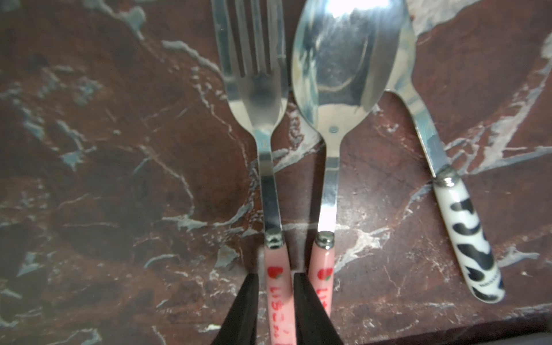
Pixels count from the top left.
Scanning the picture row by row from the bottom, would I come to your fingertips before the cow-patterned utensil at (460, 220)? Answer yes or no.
yes

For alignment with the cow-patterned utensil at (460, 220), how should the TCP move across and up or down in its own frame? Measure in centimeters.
right 8.4 centimeters / up 3.0 centimeters

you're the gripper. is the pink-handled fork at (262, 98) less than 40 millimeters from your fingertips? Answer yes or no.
no

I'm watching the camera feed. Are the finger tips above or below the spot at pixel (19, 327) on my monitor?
above

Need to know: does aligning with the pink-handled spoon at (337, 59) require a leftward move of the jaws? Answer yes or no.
no

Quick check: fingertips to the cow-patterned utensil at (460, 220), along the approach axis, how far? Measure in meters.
0.006 meters

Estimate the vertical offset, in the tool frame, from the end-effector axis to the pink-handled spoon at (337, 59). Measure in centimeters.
up 9.0 centimeters

